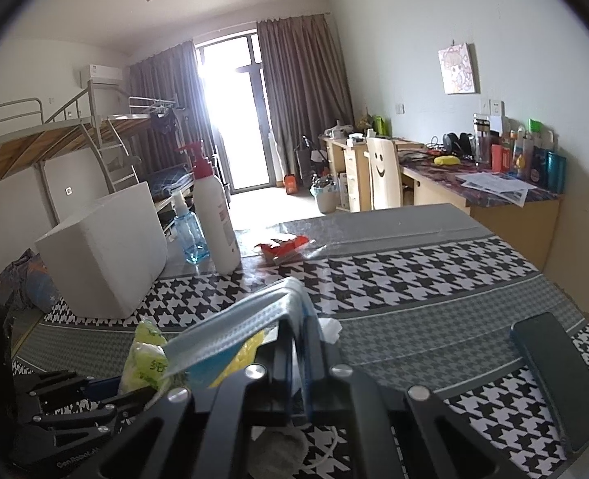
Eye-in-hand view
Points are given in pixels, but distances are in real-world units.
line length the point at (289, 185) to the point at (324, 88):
152 cm
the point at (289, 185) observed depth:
321 cm
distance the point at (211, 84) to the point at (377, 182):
323 cm
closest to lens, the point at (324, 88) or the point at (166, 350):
the point at (166, 350)
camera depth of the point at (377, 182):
113 cm
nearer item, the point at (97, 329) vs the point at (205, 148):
the point at (97, 329)
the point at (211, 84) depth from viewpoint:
304 cm
